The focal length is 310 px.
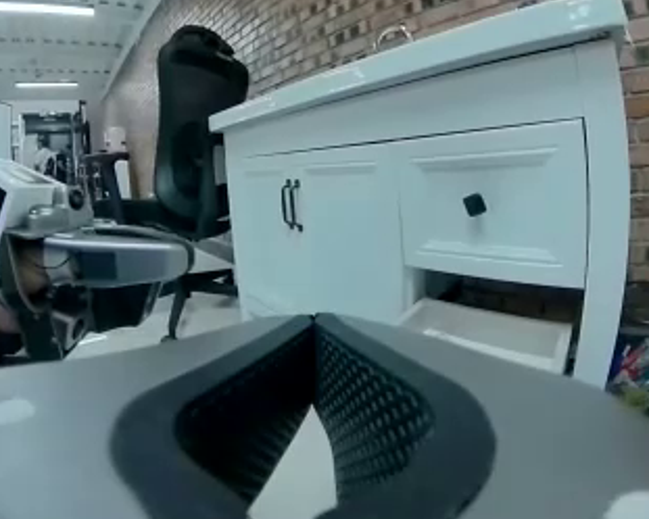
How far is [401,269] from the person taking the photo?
582 mm

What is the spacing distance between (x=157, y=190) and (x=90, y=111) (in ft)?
13.843

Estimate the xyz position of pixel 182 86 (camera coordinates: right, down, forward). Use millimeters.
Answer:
(-497, -571, 904)

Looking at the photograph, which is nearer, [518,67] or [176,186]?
[518,67]

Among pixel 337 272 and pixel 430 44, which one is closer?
pixel 430 44

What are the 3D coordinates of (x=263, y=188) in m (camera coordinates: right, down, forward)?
(-0.165, -0.188, 0.832)

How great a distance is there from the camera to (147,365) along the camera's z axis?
0.229ft

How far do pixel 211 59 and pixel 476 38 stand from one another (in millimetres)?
1005

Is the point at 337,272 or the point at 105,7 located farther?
the point at 105,7

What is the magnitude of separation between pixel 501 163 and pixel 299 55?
1152mm

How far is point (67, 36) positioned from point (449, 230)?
5.254 m

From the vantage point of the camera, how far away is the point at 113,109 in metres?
3.547

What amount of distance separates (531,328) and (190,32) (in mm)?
1318

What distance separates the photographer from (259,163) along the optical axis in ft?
2.677

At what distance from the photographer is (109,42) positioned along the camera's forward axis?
123.77 inches

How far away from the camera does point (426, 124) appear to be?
45.0 cm

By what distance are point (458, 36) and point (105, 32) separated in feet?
15.952

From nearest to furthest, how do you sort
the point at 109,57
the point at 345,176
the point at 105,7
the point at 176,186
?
the point at 345,176 < the point at 176,186 < the point at 105,7 < the point at 109,57

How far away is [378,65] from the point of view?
0.431 metres

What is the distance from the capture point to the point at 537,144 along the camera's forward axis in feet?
1.126

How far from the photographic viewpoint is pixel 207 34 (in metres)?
0.943

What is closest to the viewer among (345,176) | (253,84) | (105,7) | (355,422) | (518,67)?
(355,422)

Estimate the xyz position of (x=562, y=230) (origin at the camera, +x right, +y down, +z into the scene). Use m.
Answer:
(0.306, -0.020, 0.360)
